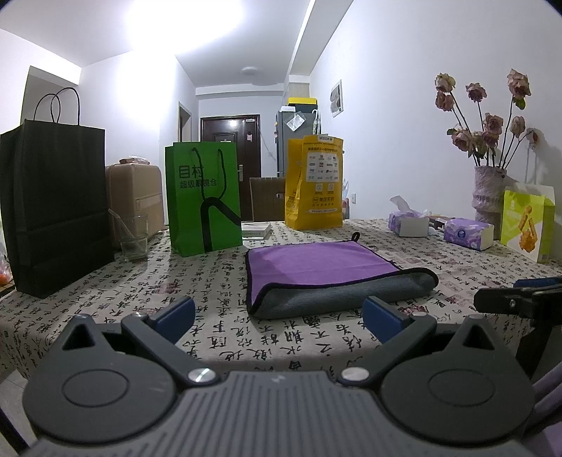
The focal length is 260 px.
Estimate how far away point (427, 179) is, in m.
1.181
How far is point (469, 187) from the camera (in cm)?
88.3
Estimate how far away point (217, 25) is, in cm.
224.2
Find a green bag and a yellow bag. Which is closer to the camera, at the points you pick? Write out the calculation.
Green bag: pixel (202, 172), depth ≈ 58.7 cm
Yellow bag: pixel (315, 167), depth ≈ 80.1 cm
Compare the depths: 58.7 < 80.1
Closer to the camera: green bag
